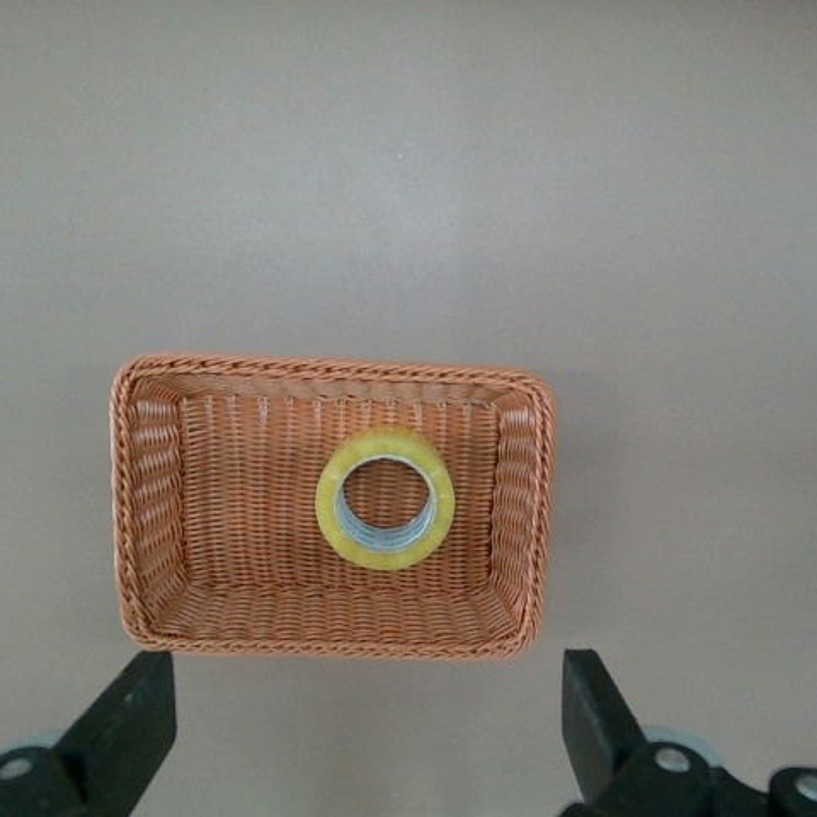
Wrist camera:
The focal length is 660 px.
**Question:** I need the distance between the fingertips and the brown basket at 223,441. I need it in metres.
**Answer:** 0.433 m

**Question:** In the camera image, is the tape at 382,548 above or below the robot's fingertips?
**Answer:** above

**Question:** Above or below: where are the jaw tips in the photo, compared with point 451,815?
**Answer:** above

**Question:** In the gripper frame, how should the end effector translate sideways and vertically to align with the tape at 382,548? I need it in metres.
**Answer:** left by 0.015 m and down by 0.080 m

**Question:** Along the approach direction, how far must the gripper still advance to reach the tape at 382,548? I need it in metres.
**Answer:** 0.373 m

